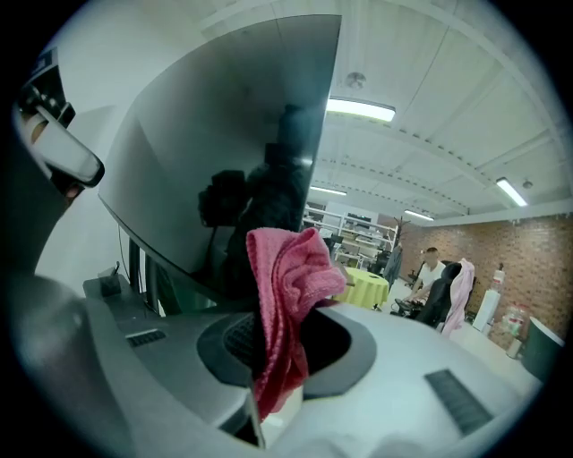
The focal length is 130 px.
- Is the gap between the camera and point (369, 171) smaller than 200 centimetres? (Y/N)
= N.
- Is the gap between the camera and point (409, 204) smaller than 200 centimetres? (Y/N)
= N.
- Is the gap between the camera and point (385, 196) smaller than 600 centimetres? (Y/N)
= Y.
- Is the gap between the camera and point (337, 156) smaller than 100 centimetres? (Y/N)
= N.
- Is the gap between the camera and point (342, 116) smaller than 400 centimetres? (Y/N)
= Y.
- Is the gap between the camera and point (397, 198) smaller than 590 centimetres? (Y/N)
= Y.
